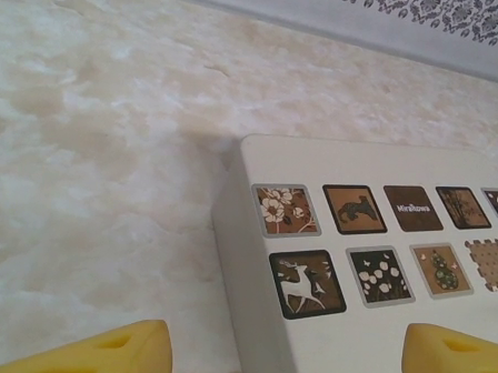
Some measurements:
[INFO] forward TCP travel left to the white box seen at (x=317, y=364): 89 mm.
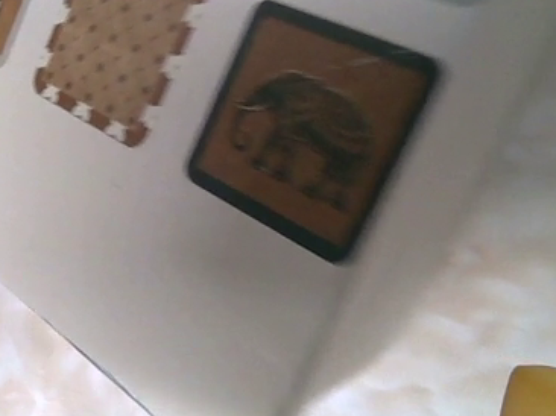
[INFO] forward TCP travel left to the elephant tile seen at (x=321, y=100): 35 mm.
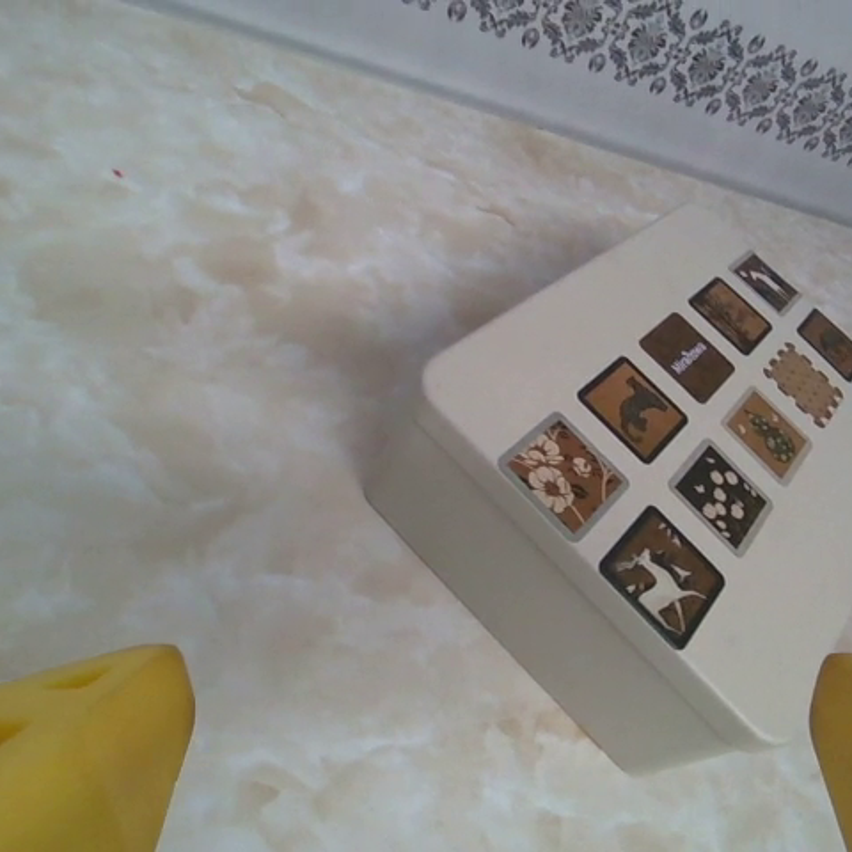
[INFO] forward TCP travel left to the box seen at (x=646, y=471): 162 mm.
